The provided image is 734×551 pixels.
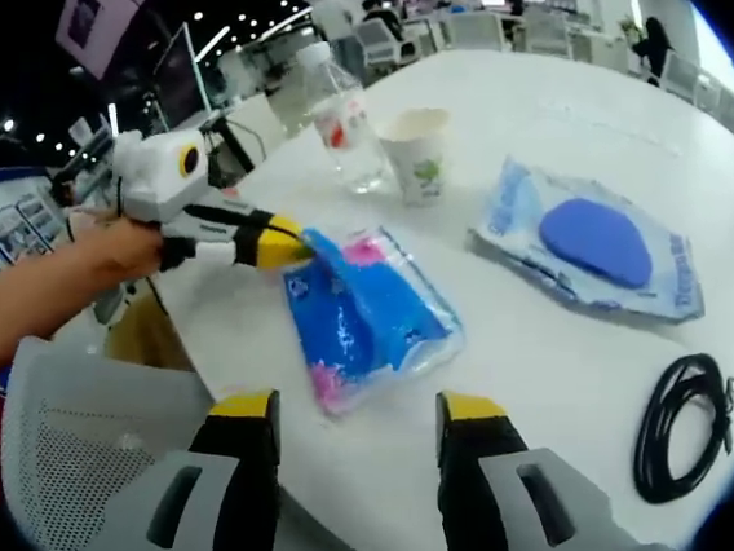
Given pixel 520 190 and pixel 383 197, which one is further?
pixel 383 197

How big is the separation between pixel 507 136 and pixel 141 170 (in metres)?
0.41

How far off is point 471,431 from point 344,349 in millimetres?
105

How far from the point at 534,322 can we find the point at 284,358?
0.19 m

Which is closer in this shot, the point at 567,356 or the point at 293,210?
the point at 567,356

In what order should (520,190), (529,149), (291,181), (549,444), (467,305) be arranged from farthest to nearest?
(291,181) > (529,149) > (520,190) > (467,305) > (549,444)

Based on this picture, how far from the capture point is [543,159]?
0.25 metres

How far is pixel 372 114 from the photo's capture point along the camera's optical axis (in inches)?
18.69

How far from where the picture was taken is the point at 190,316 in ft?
0.93

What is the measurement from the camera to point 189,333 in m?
0.27

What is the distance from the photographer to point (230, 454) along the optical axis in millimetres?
61

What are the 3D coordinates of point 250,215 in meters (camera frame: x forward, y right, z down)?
(0.219, -0.101, -0.053)

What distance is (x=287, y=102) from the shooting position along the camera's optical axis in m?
3.99

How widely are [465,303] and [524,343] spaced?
5.2cm

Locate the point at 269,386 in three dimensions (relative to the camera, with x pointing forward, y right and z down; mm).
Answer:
(195, -77, 88)

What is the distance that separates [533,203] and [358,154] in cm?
17.6

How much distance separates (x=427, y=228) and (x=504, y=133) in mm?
209

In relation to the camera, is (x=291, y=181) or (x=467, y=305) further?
(x=291, y=181)

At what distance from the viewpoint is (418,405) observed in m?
0.15

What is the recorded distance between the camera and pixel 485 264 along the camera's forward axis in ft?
0.66

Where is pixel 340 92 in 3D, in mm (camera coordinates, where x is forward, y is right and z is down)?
(219, -24, -175)

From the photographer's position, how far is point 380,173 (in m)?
0.30

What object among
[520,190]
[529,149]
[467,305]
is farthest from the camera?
[529,149]
